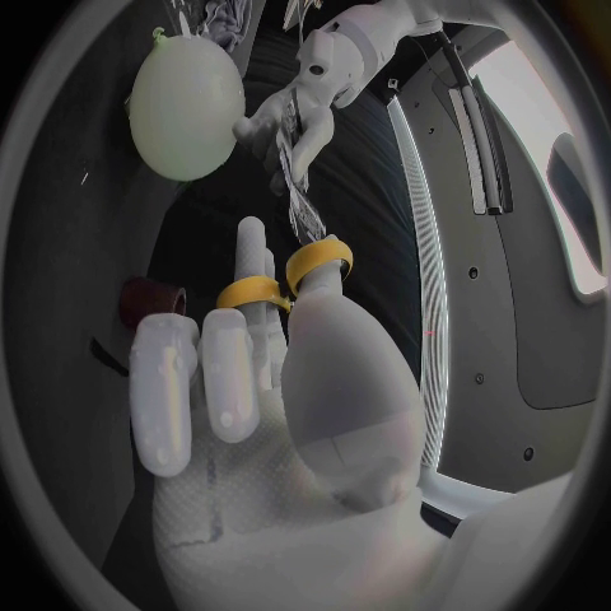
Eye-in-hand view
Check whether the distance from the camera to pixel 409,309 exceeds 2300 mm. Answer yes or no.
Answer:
no
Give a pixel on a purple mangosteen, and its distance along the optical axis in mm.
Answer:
not in this picture
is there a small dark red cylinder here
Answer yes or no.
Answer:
yes
